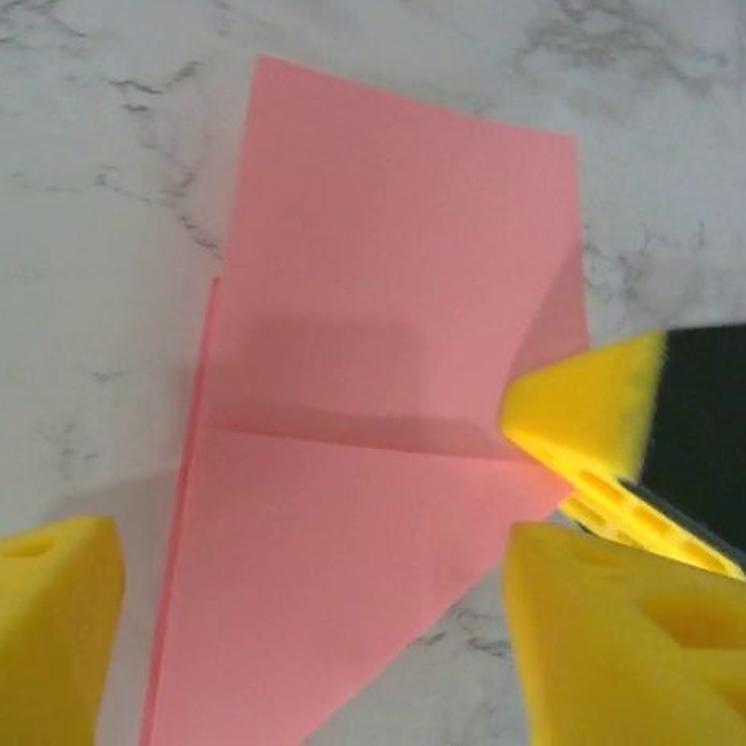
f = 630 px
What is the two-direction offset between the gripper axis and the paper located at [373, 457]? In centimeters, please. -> right: 1.4 cm, then down: 2.2 cm
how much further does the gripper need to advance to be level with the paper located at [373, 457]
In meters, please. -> 0.050 m
